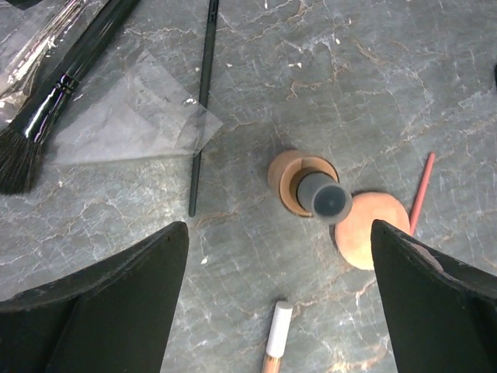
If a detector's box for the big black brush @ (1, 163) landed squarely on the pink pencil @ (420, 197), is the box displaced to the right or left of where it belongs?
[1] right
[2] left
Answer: [1] right
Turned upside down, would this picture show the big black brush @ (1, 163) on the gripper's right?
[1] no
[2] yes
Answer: [2] yes
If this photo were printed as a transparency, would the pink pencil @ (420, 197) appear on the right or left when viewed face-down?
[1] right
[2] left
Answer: [2] left
